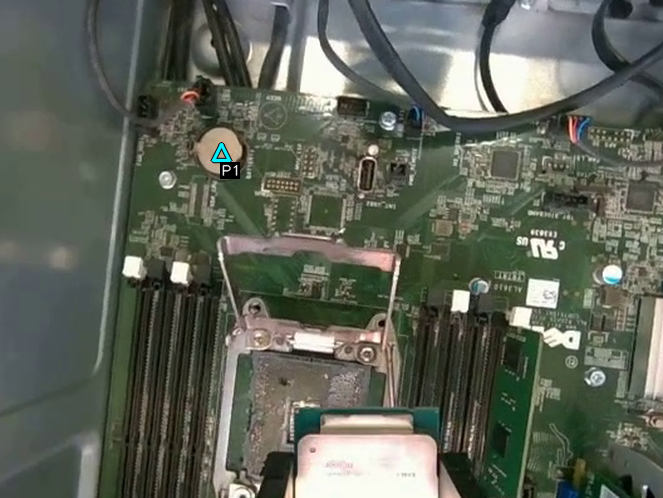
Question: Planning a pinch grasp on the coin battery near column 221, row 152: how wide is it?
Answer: 2.2 centimetres

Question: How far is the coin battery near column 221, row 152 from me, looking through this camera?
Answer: 21.5 centimetres

